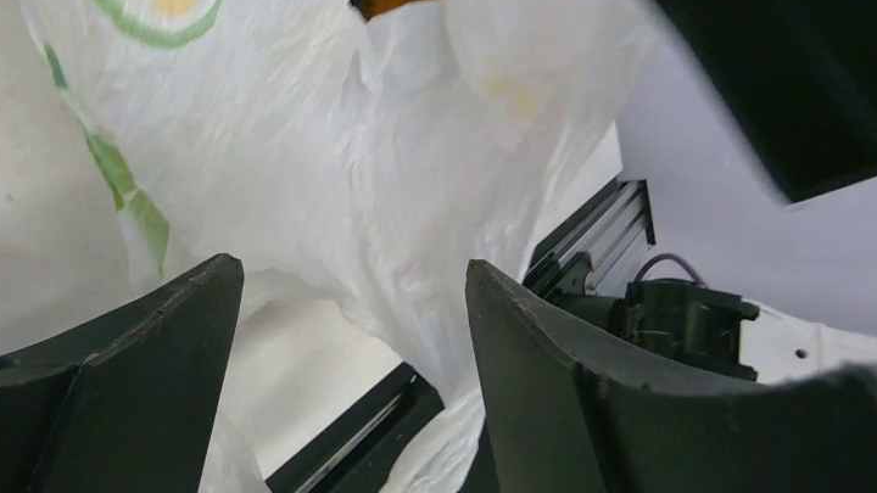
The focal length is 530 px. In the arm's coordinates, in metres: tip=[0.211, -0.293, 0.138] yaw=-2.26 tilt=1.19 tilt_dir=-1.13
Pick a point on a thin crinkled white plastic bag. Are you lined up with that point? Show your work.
Thin crinkled white plastic bag: pixel (222, 57)
Spot straight below the gripper: (156, 265)
Offset right in the image ≈ -0.024 m (as if seen from straight overhead; perspective puts the point's pixel right of the landing spot)
Offset up in the image ≈ 0.063 m
Image right, in the arm's axes = (cos(yaw), sin(yaw)) = (cos(-2.26), sin(-2.26)) = (-0.636, -0.772)
Image up, in the arm's axes = (-sin(yaw), cos(yaw)) = (0.772, -0.636)
Move = offset right * image right + offset up * image up = -0.024 * (-0.636, -0.772) + 0.063 * (0.772, -0.636) = (0.064, -0.022) m
Target = tip + move = (0.211, -0.293) + (0.064, -0.022) = (0.275, -0.315) m
Length of the move = sqrt(0.064^2 + (-0.022)^2) = 0.068 m
Lined up (within 0.02 m)? 0.068 >= 0.02, so no
